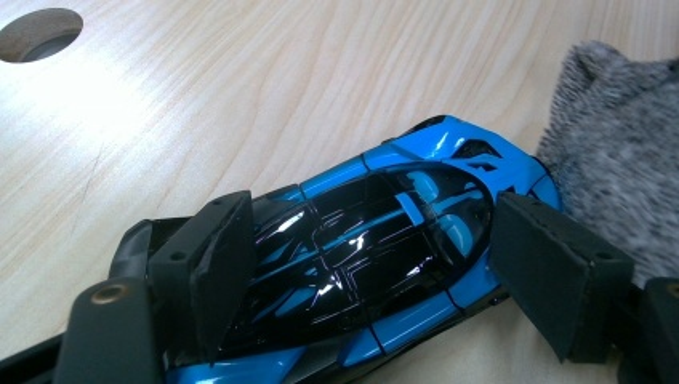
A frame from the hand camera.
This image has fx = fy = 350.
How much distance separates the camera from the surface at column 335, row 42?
Roughly 0.194 meters

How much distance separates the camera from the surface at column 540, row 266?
Roughly 0.075 meters

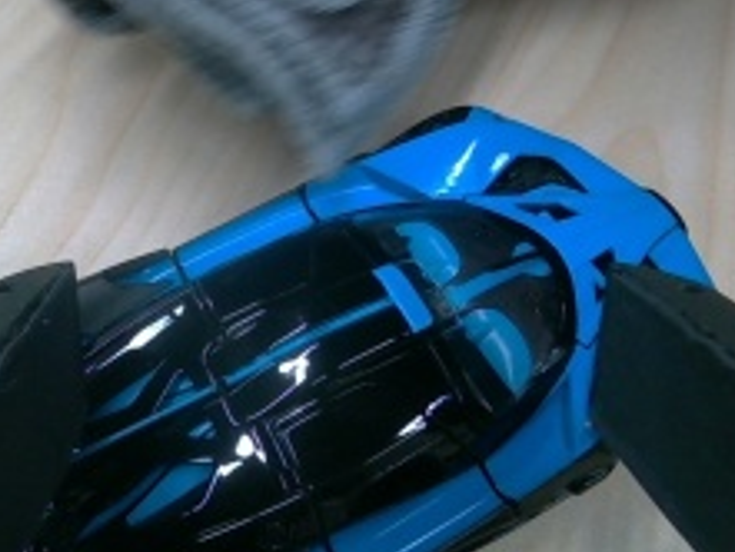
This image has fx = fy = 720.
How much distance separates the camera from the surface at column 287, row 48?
Roughly 0.129 meters

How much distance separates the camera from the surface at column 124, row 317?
Roughly 0.094 meters

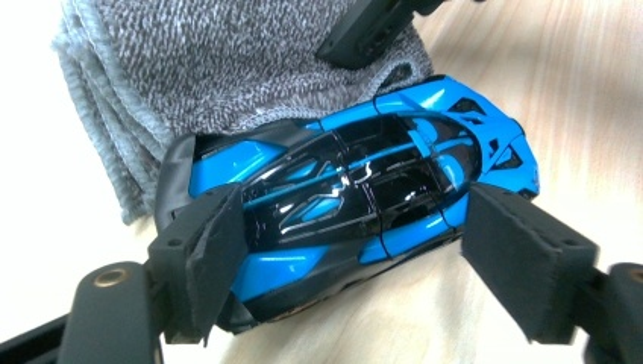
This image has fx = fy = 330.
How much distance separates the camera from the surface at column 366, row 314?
Roughly 0.124 meters

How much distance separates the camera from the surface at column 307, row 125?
Roughly 0.124 meters

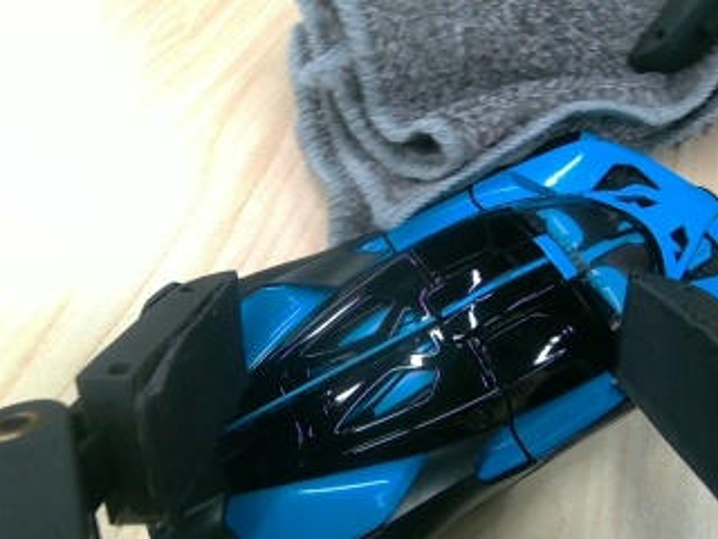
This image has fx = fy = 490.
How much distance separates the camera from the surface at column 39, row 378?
Roughly 0.133 meters

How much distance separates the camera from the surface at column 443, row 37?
Roughly 0.130 meters

